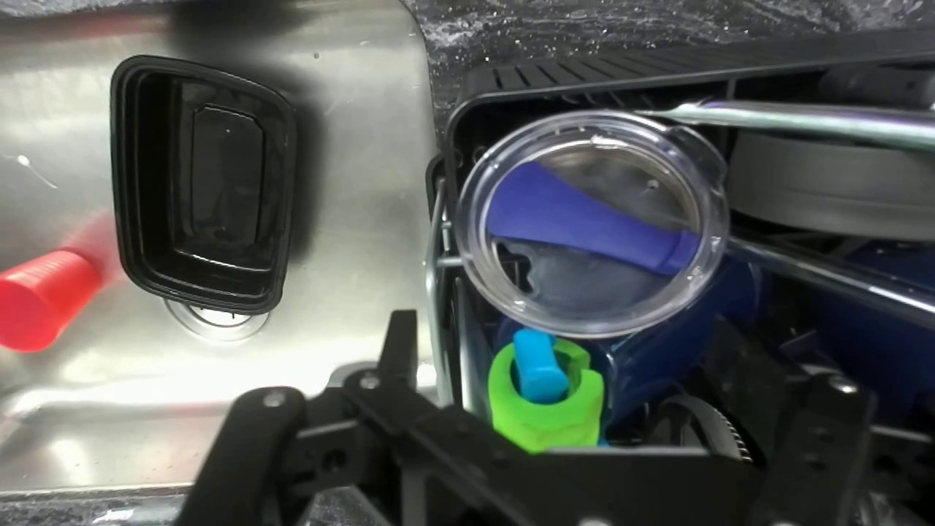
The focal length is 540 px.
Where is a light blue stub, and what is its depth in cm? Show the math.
Position in the image: (540, 370)
Endpoints: (535, 330), (546, 403)
Span in the image = √((546 - 535)² + (403 - 330)²) = 74 px
Physical span ≈ 2.3 cm
Depth = focal length × physical span / span in the image = 540 × 2.3 / 74 = 16.8 cm
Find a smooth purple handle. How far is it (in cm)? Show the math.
Position in the image: (585, 223)
Endpoints: (494, 194), (697, 240)
Span in the image = √((697 - 494)² + (240 - 194)²) = 208 px
Physical span ≈ 7.0 cm
Depth = focal length × physical span / span in the image = 540 × 7.0 / 208 = 18.2 cm
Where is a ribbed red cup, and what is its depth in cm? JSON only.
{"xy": [44, 300], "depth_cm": 48.7}
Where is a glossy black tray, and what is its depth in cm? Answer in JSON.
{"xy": [227, 183], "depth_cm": 51.6}
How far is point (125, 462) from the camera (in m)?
0.561
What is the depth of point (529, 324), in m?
0.170
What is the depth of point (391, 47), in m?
0.447
